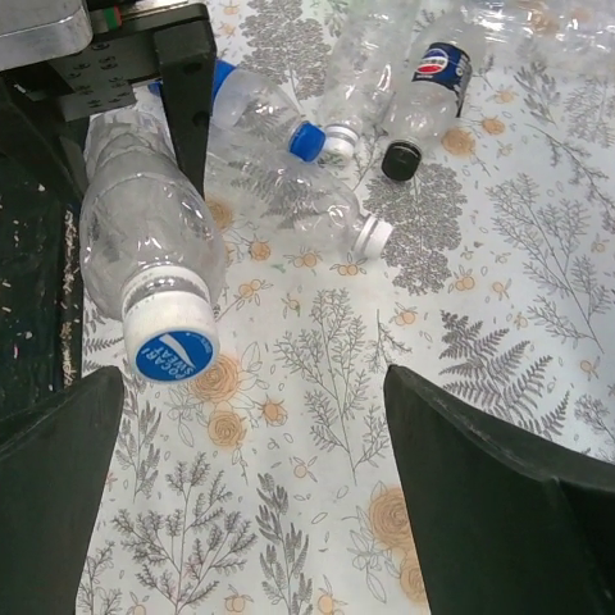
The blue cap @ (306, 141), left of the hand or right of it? Right.
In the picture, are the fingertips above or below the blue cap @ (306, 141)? Below.
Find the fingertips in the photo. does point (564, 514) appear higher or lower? Lower.
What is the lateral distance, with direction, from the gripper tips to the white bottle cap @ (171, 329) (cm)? Left: 2.5 centimetres.
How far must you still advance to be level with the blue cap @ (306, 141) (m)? 0.301 metres.
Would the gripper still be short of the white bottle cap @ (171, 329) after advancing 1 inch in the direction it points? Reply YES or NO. NO.
